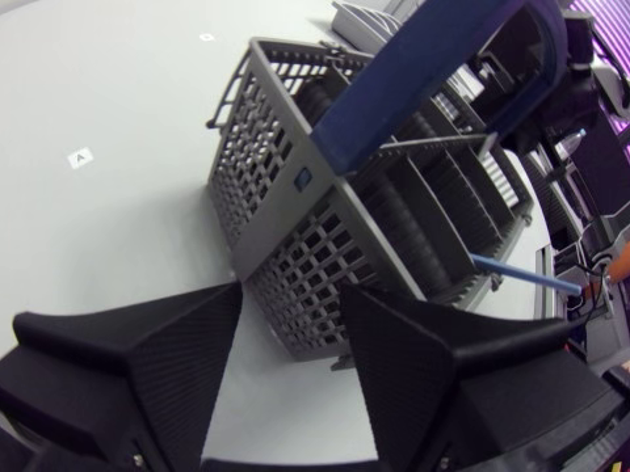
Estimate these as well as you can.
Using depth, how far is the spot at pixel column 340, row 58 from the spot at pixel column 327, row 375? Reply in plain English.
Roughly 8.3 in in a straight line.
Using depth, how far is the spot at pixel column 61, row 228 from the spot at pixel column 370, row 277? Reply in plain English.
Roughly 7.2 in in a straight line.
Using depth, how far is the spot at pixel column 387, row 67 from the spot at pixel column 113, row 117? Reply in plain English.
Roughly 8.6 in in a straight line.
What's the camera depth reading for the spot at pixel column 61, row 228? Reply in plain English.
About 5.4 in from the camera.
